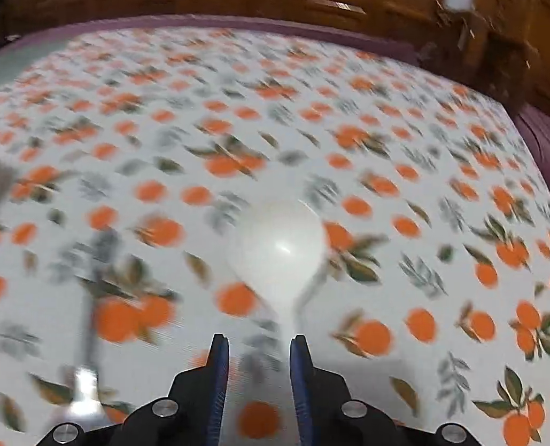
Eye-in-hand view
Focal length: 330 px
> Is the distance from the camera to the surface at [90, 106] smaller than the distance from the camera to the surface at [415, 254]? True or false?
false
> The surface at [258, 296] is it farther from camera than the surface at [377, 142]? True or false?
false
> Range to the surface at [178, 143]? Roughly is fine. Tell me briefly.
In this image, the depth of the surface at [178, 143] is roughly 27 cm.
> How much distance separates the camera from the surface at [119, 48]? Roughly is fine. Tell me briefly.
The depth of the surface at [119, 48] is 46 cm.
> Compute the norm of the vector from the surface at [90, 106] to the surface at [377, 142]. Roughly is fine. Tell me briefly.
The 3D distance between the surface at [90, 106] and the surface at [377, 142] comes to 31 cm.
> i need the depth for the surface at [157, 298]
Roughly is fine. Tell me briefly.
The surface at [157, 298] is at a depth of 17 cm.
